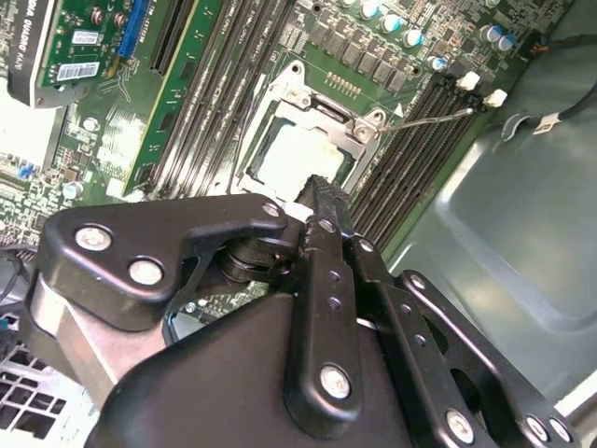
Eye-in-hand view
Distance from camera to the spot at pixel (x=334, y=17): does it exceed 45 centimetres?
no
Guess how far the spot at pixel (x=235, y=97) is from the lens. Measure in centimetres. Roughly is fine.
21 centimetres or so.
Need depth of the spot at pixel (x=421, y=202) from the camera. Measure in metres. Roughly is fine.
The depth is 0.25 metres.
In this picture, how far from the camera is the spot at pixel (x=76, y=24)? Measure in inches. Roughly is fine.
Close to 6 inches.
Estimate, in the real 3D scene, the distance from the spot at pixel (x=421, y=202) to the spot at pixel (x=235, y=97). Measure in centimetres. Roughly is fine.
~14 centimetres
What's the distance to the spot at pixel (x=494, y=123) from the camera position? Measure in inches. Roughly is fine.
I'd say 9 inches.
